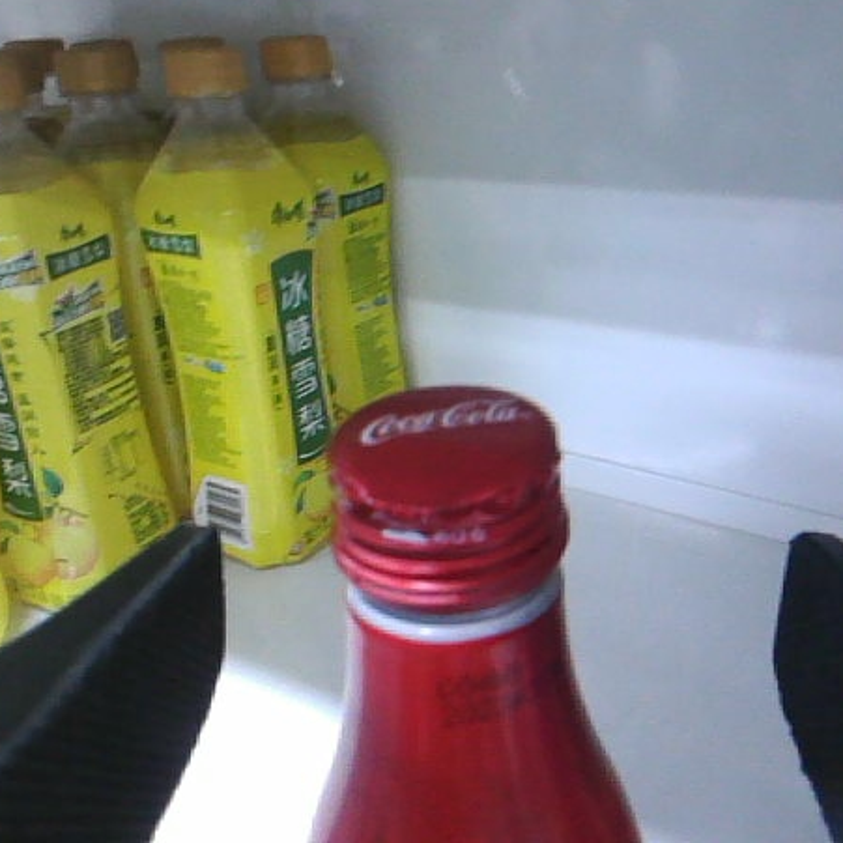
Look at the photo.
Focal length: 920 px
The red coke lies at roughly 4 inches from the camera.
